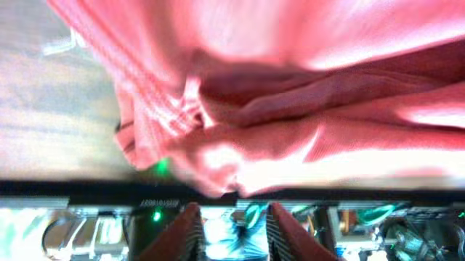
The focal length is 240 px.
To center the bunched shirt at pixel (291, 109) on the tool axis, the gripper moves 3 cm right and 2 cm up.
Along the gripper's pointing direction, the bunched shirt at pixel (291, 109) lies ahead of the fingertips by 6 cm.
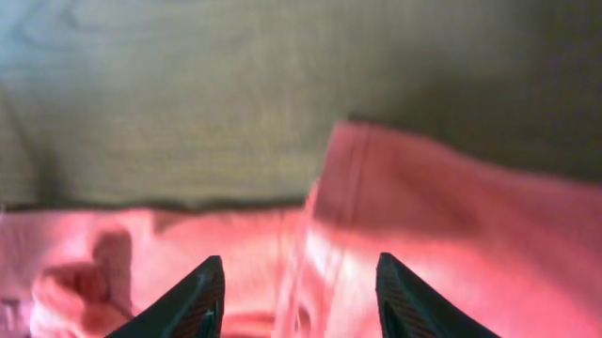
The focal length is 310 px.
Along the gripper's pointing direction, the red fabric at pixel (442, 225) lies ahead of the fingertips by 4 cm.
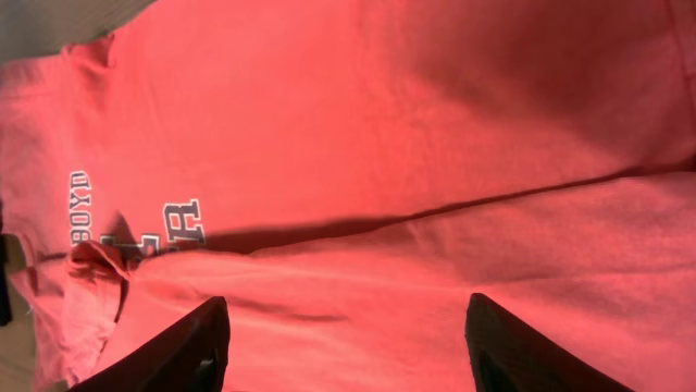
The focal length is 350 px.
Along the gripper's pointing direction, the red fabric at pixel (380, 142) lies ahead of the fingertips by 13 cm.
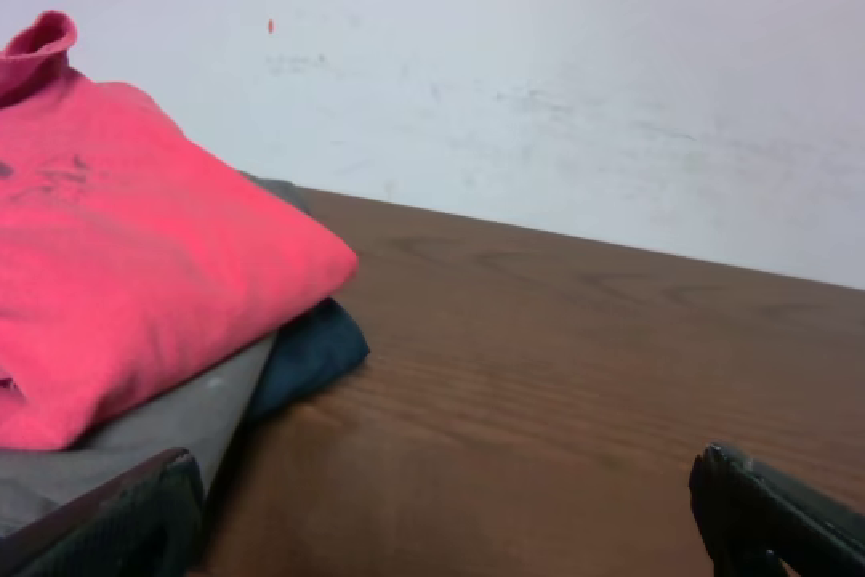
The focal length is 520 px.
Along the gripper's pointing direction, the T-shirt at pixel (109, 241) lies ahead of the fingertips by 15 cm.
